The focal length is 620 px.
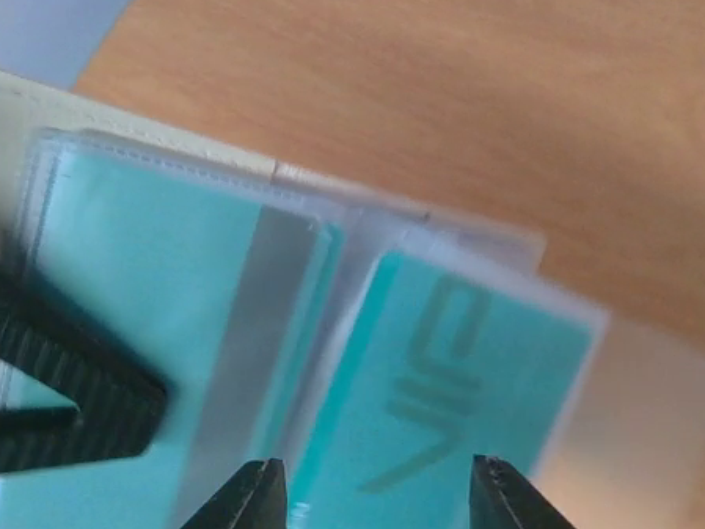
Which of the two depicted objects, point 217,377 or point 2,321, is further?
point 217,377

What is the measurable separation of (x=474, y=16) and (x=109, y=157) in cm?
28.3

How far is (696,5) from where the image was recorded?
0.29 m

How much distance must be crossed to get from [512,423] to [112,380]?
8.8 centimetres

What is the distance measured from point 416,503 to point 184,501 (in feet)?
0.17

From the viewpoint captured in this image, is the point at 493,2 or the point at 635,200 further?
the point at 493,2

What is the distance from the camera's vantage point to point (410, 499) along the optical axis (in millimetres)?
138

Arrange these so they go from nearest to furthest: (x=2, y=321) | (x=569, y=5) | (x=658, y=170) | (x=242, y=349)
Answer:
(x=2, y=321)
(x=242, y=349)
(x=658, y=170)
(x=569, y=5)

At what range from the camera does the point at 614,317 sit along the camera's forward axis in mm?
257

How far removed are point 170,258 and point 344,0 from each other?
1.059 ft

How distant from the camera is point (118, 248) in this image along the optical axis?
119mm

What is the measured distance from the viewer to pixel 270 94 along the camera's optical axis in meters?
0.40

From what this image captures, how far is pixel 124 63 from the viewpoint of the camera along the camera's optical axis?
47.9cm

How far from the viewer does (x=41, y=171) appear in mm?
113

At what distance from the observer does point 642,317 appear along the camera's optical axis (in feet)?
0.83

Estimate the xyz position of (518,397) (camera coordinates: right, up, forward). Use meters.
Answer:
(0.039, -0.031, 0.142)

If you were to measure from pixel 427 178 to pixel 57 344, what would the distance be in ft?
0.78

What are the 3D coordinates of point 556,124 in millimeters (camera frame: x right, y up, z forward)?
(100, 68, 300)

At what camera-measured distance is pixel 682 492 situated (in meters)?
0.23

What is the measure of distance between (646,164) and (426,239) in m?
0.18

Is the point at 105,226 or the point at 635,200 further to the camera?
the point at 635,200

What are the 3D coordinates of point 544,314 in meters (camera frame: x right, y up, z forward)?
(0.044, -0.012, 0.140)

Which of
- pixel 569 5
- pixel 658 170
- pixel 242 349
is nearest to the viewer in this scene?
pixel 242 349
